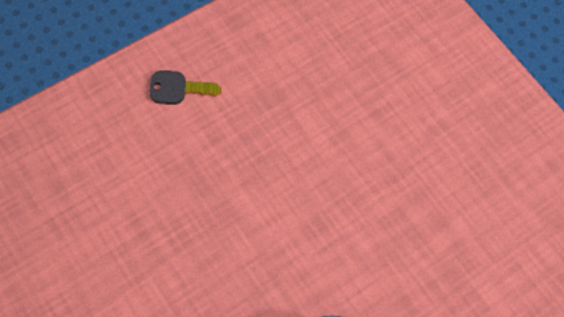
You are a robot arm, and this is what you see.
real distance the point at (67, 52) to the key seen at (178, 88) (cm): 75.4
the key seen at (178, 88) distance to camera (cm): 41.0
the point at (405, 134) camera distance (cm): 41.6
